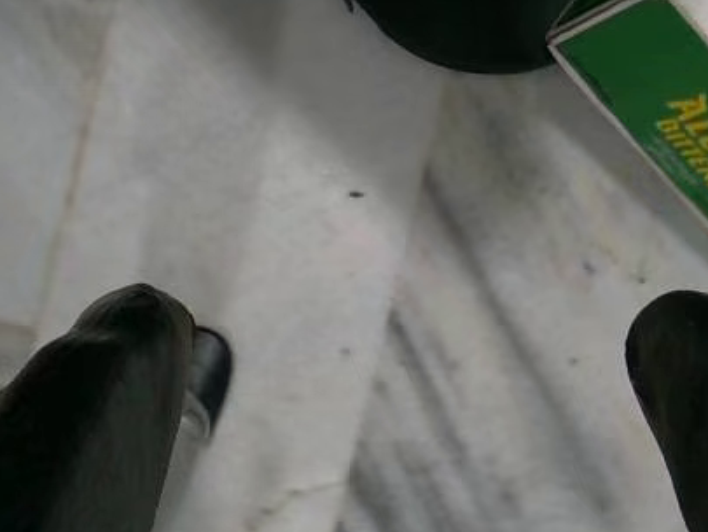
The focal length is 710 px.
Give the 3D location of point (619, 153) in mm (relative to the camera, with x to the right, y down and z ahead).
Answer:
(233, -98, 617)

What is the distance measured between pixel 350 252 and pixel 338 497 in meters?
0.217

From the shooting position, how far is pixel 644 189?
0.619 m

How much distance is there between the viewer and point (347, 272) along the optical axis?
0.613 metres

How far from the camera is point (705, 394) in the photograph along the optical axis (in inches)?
3.23

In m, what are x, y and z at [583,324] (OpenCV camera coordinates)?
(0.206, 0.053, 0.629)

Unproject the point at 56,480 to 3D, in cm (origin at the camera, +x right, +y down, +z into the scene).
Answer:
(-2.6, 1.9, 6.0)

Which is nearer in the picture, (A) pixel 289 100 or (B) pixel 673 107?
(B) pixel 673 107

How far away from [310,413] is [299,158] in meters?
0.222

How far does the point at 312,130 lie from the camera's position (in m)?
0.605

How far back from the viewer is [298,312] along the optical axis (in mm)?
610

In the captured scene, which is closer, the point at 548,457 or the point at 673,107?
the point at 673,107

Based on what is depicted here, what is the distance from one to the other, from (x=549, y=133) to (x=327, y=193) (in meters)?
0.200

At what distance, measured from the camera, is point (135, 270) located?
59.7 cm

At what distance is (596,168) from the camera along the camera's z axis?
61.8 cm

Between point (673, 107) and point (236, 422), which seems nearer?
point (673, 107)

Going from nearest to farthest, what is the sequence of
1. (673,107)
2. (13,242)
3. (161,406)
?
(161,406), (673,107), (13,242)

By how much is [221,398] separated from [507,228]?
0.291m

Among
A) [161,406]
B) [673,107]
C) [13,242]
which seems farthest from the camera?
[13,242]

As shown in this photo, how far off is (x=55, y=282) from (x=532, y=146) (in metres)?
0.426

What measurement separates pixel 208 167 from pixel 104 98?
103 millimetres

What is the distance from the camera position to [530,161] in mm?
618

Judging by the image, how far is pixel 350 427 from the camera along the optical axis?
617 millimetres
